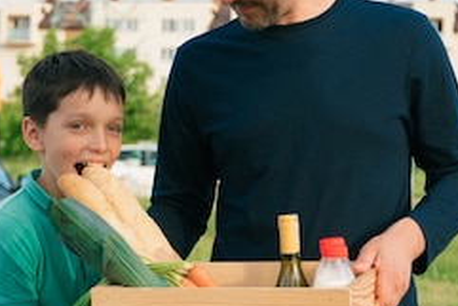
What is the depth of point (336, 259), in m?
3.232
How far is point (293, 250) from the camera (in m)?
3.381
